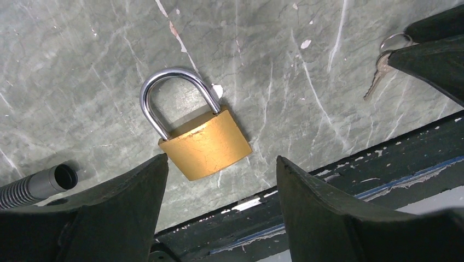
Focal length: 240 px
<question>With the camera's leftward direction counted as positive, is the sideways correction the gripper needs to line up with the black ribbed tube positive or negative? Return JSON.</question>
<answer>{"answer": "positive"}</answer>
<question>To slide the black ribbed tube to the nearest side edge of the photo, which way should it move, left or right? Return JSON.</question>
<answer>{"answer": "left"}</answer>
